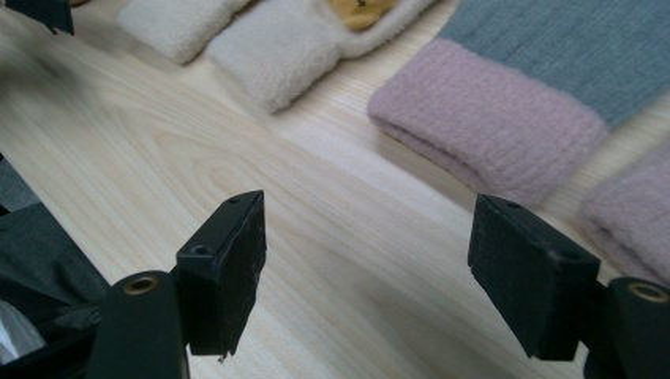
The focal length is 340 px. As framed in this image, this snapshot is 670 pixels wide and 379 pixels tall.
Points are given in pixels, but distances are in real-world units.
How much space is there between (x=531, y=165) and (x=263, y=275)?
0.367 feet

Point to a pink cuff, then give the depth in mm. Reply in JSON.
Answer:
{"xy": [489, 125], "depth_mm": 130}

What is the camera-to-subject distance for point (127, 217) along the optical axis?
17.6cm

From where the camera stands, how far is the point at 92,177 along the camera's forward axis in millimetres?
196

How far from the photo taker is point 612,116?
12.5 centimetres

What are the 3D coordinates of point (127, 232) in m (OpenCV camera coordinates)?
(-0.104, 0.022, 0.172)

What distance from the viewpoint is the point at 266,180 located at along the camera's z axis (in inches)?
6.52

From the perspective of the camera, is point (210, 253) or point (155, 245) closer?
point (210, 253)

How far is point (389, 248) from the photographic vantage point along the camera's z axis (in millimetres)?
136

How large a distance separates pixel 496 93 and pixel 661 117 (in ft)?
0.21

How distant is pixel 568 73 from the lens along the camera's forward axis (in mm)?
137

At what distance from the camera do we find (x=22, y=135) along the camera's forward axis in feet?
0.76

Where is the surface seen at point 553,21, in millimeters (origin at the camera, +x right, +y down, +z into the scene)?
(99, -76, 154)

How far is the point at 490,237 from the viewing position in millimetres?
87

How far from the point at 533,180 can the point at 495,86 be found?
45 mm

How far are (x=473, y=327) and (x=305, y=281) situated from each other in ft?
0.21

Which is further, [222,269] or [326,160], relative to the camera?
[326,160]

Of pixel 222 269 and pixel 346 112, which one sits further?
pixel 346 112
